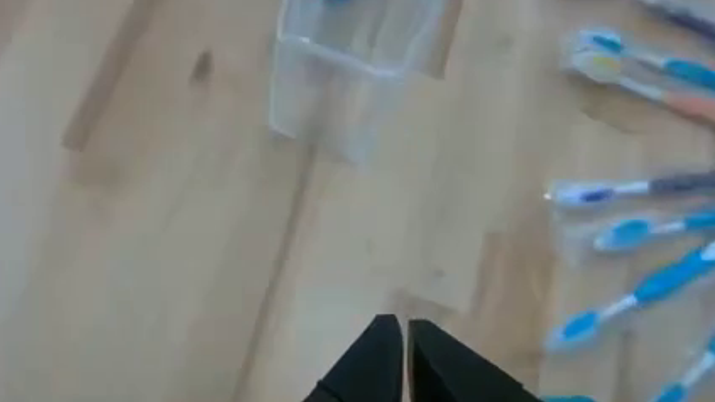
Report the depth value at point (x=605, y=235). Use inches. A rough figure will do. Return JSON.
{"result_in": 14}

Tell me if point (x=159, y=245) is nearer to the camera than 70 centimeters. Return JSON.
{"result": true}

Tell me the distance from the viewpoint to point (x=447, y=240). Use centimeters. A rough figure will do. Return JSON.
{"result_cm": 32}

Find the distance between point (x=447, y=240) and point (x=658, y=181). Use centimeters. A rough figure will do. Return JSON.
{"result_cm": 17}

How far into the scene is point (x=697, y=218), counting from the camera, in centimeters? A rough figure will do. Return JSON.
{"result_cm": 37}

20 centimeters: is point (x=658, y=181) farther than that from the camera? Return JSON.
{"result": true}

